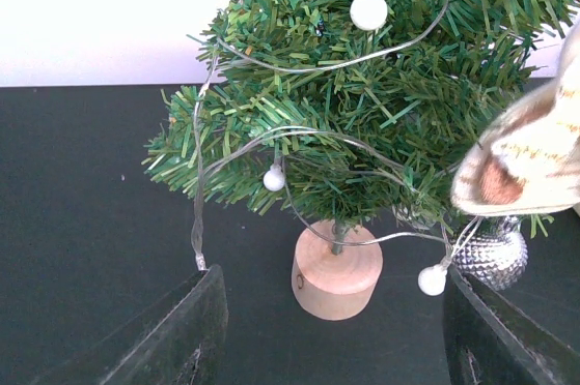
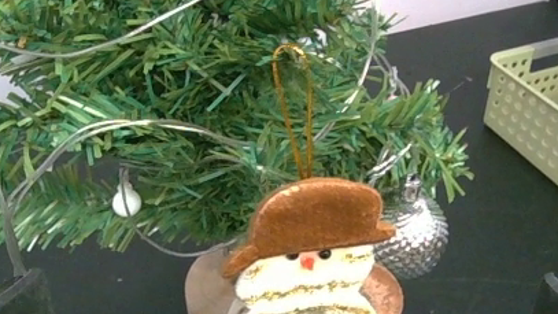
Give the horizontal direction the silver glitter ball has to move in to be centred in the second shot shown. left
